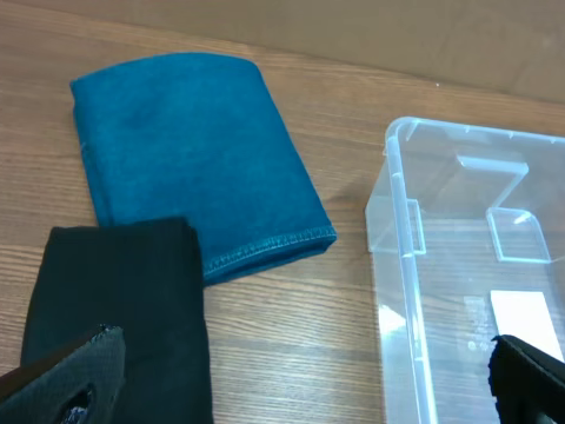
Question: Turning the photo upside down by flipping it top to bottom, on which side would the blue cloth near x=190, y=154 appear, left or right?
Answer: left

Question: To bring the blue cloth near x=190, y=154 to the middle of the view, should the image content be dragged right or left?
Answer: right

